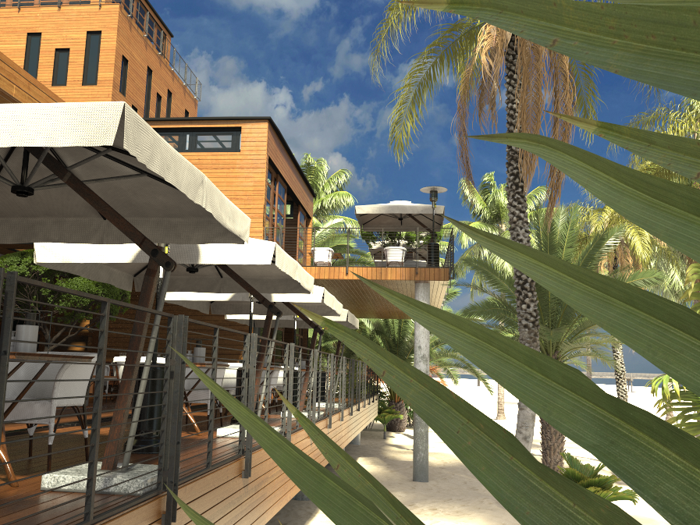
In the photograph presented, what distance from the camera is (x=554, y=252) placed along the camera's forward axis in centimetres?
1499

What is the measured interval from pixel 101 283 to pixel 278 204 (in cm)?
859

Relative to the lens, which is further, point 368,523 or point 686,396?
point 686,396

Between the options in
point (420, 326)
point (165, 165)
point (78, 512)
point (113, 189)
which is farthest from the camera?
point (420, 326)

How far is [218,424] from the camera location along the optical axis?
28.7 feet

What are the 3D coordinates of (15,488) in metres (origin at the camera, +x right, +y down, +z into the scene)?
(-1.86, 1.26, 3.83)

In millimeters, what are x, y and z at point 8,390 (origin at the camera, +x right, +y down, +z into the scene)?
(-2375, 891, 4792)

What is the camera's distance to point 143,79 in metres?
30.2

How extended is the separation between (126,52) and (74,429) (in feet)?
79.2

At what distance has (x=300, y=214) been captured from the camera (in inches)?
919

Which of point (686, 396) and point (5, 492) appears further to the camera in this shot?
point (686, 396)

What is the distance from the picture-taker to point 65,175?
4355 mm

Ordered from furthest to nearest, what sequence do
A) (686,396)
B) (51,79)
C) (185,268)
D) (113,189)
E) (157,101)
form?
(157,101), (51,79), (185,268), (686,396), (113,189)

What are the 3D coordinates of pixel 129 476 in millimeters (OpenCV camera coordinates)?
(-1227, 1192, 3843)

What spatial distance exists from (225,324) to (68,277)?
552 cm

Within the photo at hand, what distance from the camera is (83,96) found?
27.2 metres

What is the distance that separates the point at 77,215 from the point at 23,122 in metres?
2.54

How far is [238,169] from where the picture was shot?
1757 centimetres

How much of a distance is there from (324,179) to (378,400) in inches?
665

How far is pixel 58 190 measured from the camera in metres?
5.24

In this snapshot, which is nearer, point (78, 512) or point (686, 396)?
point (78, 512)

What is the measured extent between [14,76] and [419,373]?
6.73 metres

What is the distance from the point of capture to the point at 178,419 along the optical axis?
3.93 meters
